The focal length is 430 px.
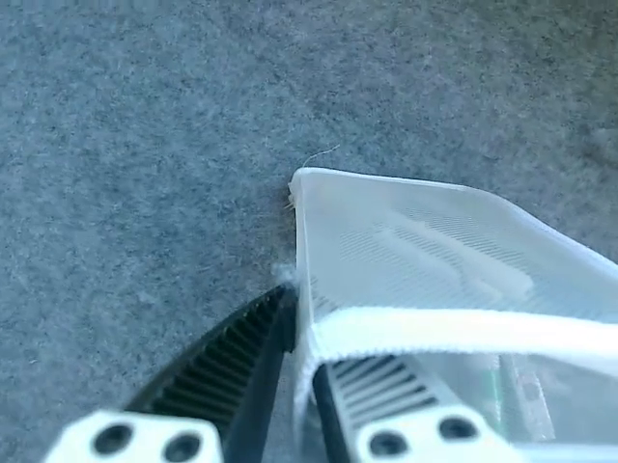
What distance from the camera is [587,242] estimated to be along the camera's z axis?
307 mm

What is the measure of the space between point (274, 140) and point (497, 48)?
19.0 centimetres

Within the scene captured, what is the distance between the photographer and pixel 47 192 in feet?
0.983

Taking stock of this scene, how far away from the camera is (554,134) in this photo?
0.326 m

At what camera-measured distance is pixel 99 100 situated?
1.035 feet

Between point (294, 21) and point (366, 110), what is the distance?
0.091 metres

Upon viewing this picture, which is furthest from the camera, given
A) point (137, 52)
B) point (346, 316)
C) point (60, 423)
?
point (137, 52)

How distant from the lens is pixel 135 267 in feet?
0.953

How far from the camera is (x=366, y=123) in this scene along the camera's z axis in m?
0.320

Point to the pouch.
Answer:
(435, 261)

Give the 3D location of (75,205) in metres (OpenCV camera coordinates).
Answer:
(-0.158, -0.020, 0.298)

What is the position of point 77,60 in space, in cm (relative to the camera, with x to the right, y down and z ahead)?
(-16.9, -12.9, 32.1)

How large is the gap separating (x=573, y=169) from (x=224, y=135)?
25.5 centimetres

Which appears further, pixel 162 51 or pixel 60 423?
pixel 162 51

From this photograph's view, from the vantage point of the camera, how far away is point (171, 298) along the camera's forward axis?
0.287 metres

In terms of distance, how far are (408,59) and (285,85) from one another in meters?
0.097

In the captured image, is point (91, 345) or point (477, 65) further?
point (477, 65)

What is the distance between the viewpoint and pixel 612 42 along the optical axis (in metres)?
0.348
